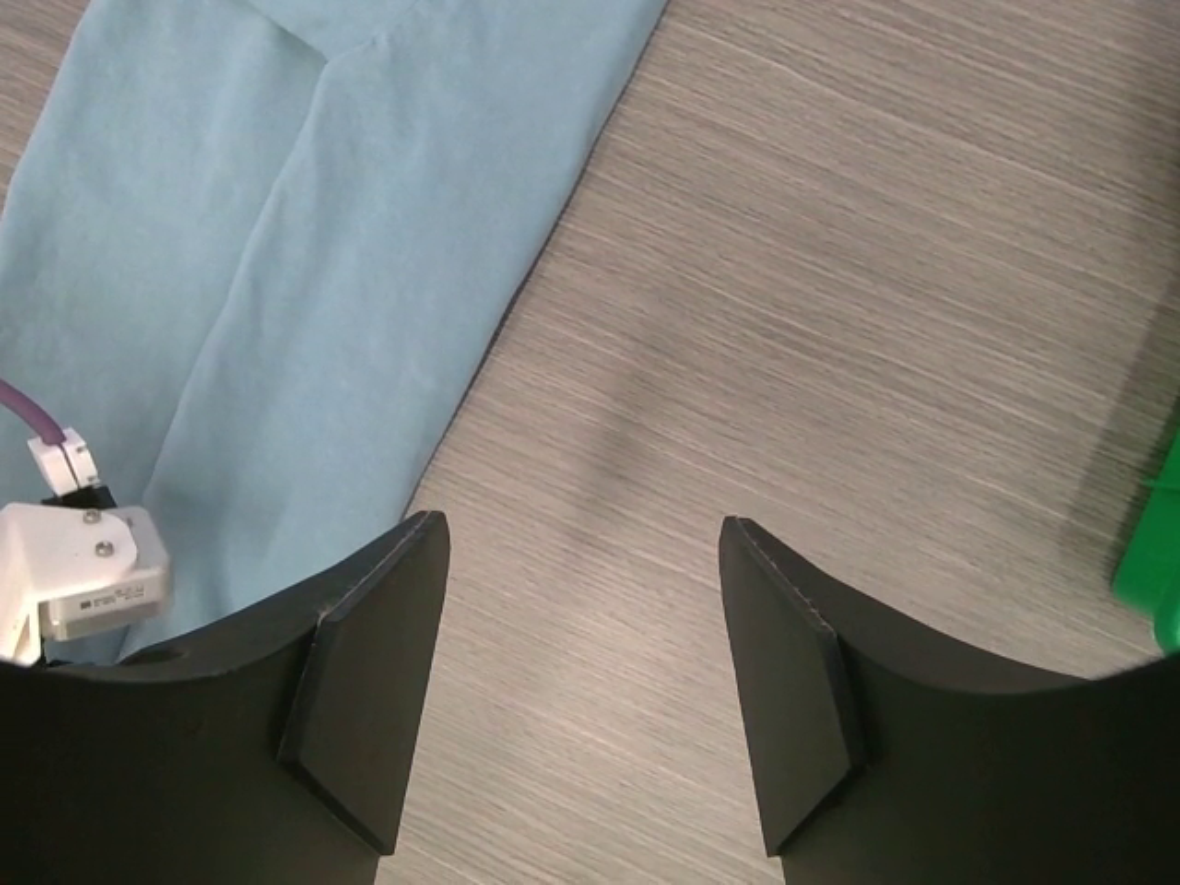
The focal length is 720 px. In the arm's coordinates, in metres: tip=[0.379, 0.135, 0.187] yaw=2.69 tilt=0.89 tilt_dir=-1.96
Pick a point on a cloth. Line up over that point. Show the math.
Cloth: pixel (284, 207)
Spot straight below the gripper: (618, 489)
Error right in the picture ~ -0.152 m
Error up in the picture ~ 0.128 m
Picture right, in the arm's axes = (cos(yaw), sin(yaw)) = (cos(2.69), sin(2.69)) = (-0.900, 0.436)
Picture up, in the arm's axes = (-sin(yaw), cos(yaw)) = (-0.436, -0.900)
Move = error right * picture right + error up * picture up = -0.152 * (-0.900, 0.436) + 0.128 * (-0.436, -0.900) = (0.081, -0.181) m
Target = tip + move = (0.379, 0.135) + (0.081, -0.181) = (0.460, -0.046) m
Distance to move = sqrt(0.081**2 + (-0.181)**2) = 0.198 m
Lined up already (within 0.02 m)? 0.198 >= 0.02, so no
